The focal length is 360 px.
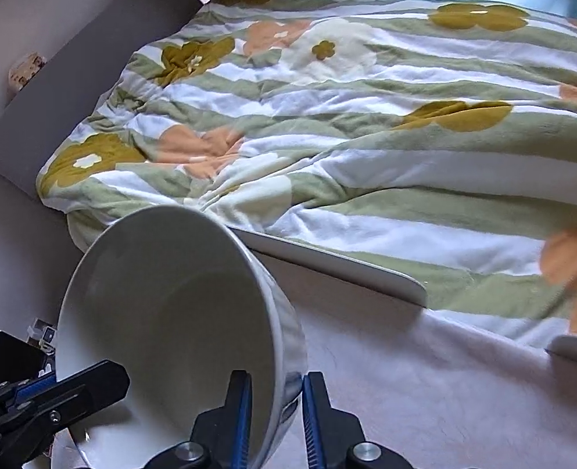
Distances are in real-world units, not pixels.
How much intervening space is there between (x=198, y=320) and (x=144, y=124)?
92.0 centimetres

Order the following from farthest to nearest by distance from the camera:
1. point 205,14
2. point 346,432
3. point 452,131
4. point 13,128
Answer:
1. point 205,14
2. point 13,128
3. point 452,131
4. point 346,432

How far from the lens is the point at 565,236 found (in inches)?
15.63

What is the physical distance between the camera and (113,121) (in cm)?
96.1

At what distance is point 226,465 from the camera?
0.066 metres

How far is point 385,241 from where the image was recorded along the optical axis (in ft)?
1.643

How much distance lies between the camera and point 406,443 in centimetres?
20.2

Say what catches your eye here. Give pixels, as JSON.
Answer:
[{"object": "floral duvet", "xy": [388, 128]}]

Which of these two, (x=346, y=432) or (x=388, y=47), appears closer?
(x=346, y=432)

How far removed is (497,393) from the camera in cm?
19.3

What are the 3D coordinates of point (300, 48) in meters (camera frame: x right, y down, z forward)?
(0.037, -0.506, 0.873)

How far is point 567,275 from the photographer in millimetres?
360

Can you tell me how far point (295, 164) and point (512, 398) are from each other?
1.768 feet

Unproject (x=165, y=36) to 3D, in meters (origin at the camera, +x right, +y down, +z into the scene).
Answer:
(-0.458, -0.797, 1.188)

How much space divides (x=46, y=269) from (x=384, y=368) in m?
1.307

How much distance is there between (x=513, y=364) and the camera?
197 millimetres

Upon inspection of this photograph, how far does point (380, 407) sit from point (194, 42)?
4.111 ft

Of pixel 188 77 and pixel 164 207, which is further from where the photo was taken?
pixel 188 77
